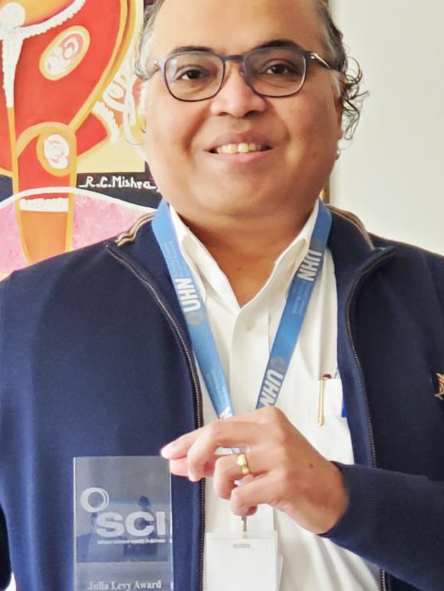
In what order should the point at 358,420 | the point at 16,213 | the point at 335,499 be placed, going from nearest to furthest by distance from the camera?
the point at 335,499
the point at 358,420
the point at 16,213

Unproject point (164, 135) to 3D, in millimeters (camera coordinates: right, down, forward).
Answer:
(-73, -202, 1442)

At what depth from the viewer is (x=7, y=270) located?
2602 millimetres

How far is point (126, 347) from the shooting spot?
1363 mm

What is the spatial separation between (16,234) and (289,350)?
1.36 meters

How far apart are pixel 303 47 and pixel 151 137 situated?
0.23 m

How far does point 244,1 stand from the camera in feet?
4.75

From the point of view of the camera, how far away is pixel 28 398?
4.37ft

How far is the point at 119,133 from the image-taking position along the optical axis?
261cm

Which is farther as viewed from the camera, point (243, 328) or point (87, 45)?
point (87, 45)

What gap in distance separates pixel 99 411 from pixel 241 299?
0.26 meters

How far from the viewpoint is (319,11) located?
4.99 ft

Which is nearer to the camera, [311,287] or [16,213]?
[311,287]

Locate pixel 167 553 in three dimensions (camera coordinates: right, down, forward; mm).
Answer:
(-57, 269, 1152)

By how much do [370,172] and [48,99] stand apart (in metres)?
0.75

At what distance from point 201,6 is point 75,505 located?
2.19 ft

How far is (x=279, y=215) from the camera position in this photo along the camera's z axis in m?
1.44

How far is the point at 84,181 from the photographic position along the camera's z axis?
2603 millimetres

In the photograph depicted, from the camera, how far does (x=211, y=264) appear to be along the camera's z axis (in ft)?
4.78

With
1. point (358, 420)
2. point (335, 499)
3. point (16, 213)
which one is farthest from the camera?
point (16, 213)

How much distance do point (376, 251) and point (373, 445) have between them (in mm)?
295

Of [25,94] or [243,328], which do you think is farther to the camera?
[25,94]

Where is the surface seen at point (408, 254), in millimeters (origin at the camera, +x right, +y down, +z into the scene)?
(250, -55, 1493)
